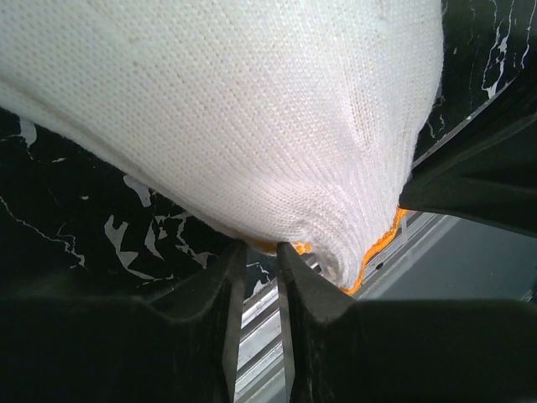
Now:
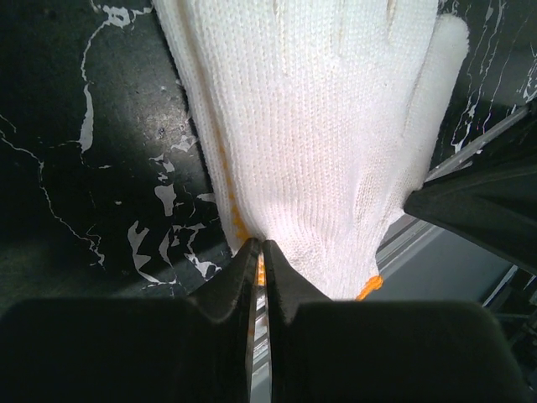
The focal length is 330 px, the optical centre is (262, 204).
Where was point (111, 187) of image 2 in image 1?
[72, 182]
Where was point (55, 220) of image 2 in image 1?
[18, 223]
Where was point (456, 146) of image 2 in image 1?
[488, 90]
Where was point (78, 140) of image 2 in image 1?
[20, 134]
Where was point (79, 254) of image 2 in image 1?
[55, 257]
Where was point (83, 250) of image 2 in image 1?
[59, 253]
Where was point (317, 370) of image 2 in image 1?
on the gripper
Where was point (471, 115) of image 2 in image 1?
[504, 50]
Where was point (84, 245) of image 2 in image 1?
[58, 247]
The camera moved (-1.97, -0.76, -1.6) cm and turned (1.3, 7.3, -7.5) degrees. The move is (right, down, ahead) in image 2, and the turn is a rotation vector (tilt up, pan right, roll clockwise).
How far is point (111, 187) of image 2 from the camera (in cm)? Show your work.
Match in image 1: (72, 182)
Lens distortion: small
With the camera's turn undone = (72, 182) rotated by (-1.3, -7.3, 7.5) degrees = (16, 158)
Disparity in x = 16 - 111 = -95 px
Pixels from centre = 16 - 262 = -246 px
Depth = (focal length * move right - pixels from centre * move ahead) / disparity = (330 * (-1.97) - (-246) * (-1.6)) / (-95) = (-650.1 - 393.6) / (-95) = -1043.7 / (-95) = 11.0 cm
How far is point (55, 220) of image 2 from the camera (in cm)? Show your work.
Match in image 1: (18, 223)
Lens distortion: small
With the camera's turn undone = (18, 223) rotated by (-1.3, -7.3, 7.5) degrees = (-55, 194)
Disparity in x = -55 - 55 = -110 px
Pixels from centre = -55 - 262 = -317 px
Depth = (focal length * move right - pixels from centre * move ahead) / disparity = (330 * (-1.97) - (-317) * (-1.6)) / (-110) = (-650.1 - 507.2) / (-110) = -1157.3 / (-110) = 10.5 cm
